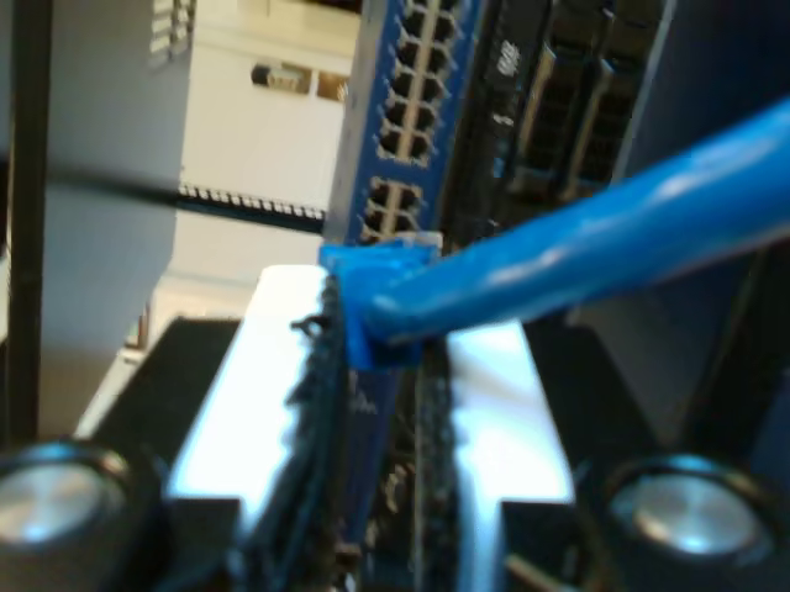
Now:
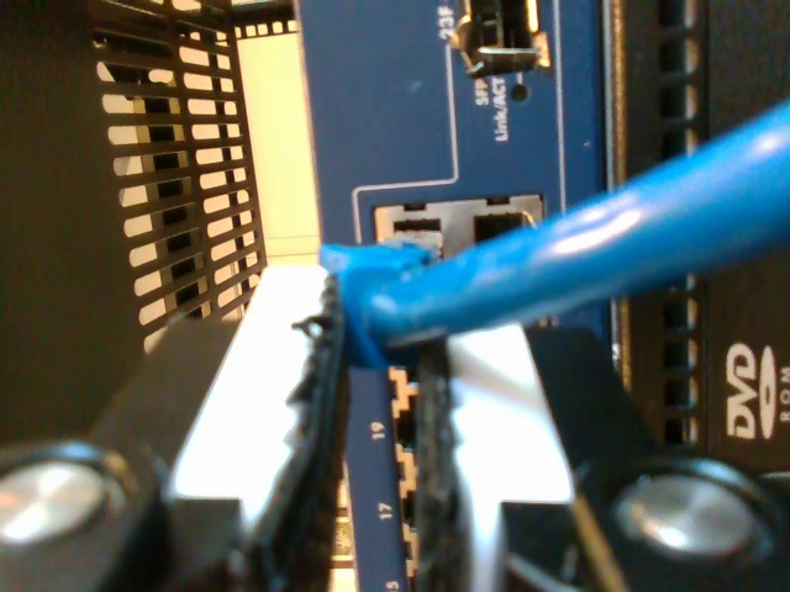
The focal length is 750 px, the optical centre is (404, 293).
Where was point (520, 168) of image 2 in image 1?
out of view
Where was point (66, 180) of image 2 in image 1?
out of view
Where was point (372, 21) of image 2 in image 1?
out of view
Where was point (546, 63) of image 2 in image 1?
out of view
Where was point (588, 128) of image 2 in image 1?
out of view
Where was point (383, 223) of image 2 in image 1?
out of view
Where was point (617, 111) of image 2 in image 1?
out of view
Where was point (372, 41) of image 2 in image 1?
out of view
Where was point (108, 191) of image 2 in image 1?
out of view
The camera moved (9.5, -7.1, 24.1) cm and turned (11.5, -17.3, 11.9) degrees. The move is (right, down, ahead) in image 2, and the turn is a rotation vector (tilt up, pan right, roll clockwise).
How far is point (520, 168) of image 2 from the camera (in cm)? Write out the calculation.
In image 1: out of view, so can't triangulate
Depth ≈ 11.5 cm
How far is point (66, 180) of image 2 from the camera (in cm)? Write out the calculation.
In image 1: out of view, so can't triangulate
Depth ≈ 30.9 cm
